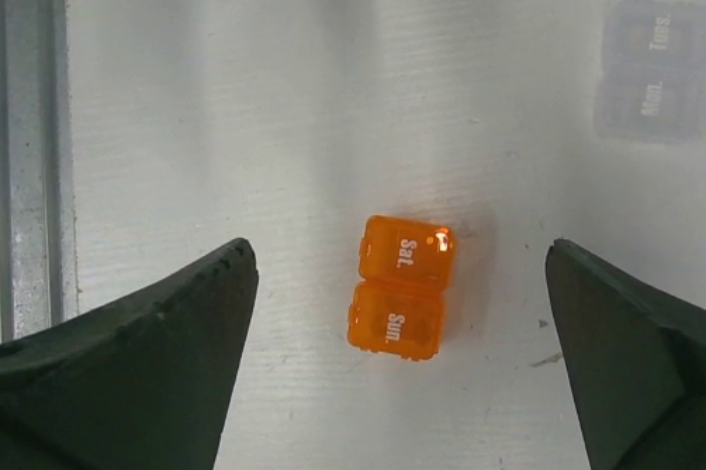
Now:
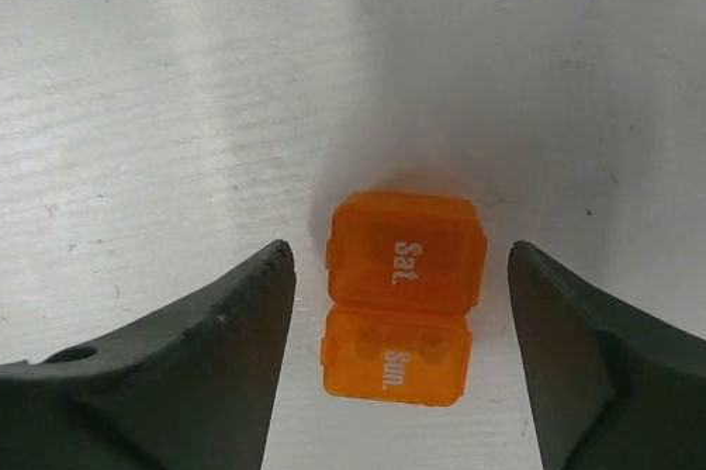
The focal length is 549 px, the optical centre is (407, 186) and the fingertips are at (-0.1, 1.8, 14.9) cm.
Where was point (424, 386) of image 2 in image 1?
[412, 342]
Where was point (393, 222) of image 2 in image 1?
[401, 227]
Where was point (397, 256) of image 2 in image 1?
[401, 248]
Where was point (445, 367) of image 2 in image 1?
[426, 329]
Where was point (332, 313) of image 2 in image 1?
[359, 286]
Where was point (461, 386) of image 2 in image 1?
[437, 344]
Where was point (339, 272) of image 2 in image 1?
[366, 257]
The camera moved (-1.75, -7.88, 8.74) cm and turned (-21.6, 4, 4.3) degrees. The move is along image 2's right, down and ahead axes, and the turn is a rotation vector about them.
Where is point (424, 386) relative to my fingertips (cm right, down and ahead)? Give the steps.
Same point in image 1: (412, 342)
Lens distortion: small
Corrected for the turn = (412, 342) rotated by (21.6, -4, -4.3) degrees = (377, 132)
Parallax in y = 132 - 386 = -254 px
Pixels from centre = 132 - 186 = -54 px
Depth = (focal length * move down - pixels from centre * move ahead) / parallax = (549 * (-7.88) - (-54) * 8.74) / (-254) = (-4326.12 - (-471.96)) / (-254) = -3854.16 / (-254) = 15.2 cm
Right of the camera = (x - centre x) * depth / focal length = (424 - 407) * 15.2 / 549 = 0.5 cm
Down from the camera = (y - centre y) * depth / focal length = (386 - 186) * 15.2 / 549 = 5.5 cm
Offset = (right, down, depth) - fingertips = (0.5, 5.5, 15.2) - (-0.1, 1.8, 14.9) = (0.6, 3.7, 0.3) cm
If I closed now, would that point be between the fingertips? no
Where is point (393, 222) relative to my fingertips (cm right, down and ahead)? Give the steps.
Same point in image 1: (401, 227)
Lens distortion: small
Corrected for the turn = (401, 227) rotated by (21.6, -4, -4.3) degrees = (356, 16)
Parallax in y = 16 - 222 = -206 px
Pixels from centre = 16 - 186 = -170 px
Depth = (focal length * move down - pixels from centre * move ahead) / parallax = (549 * (-7.88) - (-170) * 8.74) / (-206) = (-4326.12 - (-1485.8)) / (-206) = -2840.32 / (-206) = 13.8 cm
Right of the camera = (x - centre x) * depth / focal length = (393 - 407) * 13.8 / 549 = -0.4 cm
Down from the camera = (y - centre y) * depth / focal length = (222 - 186) * 13.8 / 549 = 0.9 cm
Offset = (right, down, depth) - fingertips = (-0.4, 0.9, 13.8) - (-0.1, 1.8, 14.9) = (-0.3, -0.9, -1.1) cm
If I closed now, would that point be between the fingertips? maybe
